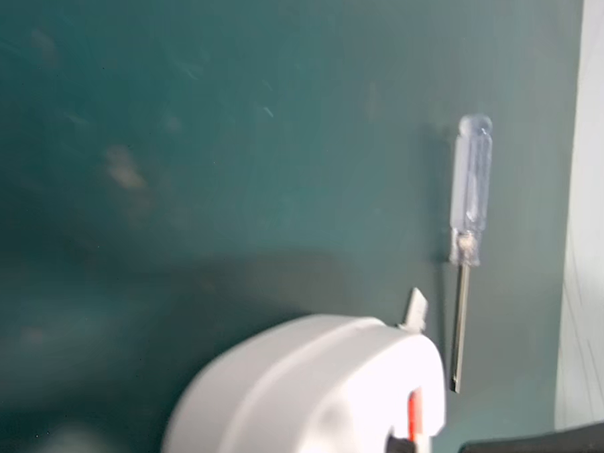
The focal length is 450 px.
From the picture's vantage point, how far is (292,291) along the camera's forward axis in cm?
14.1

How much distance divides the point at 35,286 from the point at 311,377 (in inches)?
2.45

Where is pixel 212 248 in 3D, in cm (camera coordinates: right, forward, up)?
(-2.3, 11.4, -0.6)

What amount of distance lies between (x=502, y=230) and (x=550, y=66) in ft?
0.637

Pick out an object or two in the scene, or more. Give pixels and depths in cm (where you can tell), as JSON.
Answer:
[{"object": "red-orange battery", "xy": [413, 435], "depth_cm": 14.2}, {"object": "clear-handled screwdriver", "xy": [467, 221]}]

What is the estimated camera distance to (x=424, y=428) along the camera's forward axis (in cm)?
15.3

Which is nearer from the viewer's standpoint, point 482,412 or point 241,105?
point 241,105

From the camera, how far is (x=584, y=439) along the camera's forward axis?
0.668 ft

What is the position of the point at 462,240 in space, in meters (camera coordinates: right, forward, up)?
(0.089, 0.259, -0.008)

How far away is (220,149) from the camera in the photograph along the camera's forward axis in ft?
0.382

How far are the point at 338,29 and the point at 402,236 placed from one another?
0.281 feet

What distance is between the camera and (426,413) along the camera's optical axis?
0.503ft

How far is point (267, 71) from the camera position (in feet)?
0.428

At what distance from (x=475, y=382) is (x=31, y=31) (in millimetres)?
301

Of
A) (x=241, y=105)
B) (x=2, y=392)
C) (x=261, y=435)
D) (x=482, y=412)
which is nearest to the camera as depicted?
(x=2, y=392)

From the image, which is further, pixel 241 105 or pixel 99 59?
pixel 241 105

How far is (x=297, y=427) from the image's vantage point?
0.309ft

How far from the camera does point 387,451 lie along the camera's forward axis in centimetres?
12.3
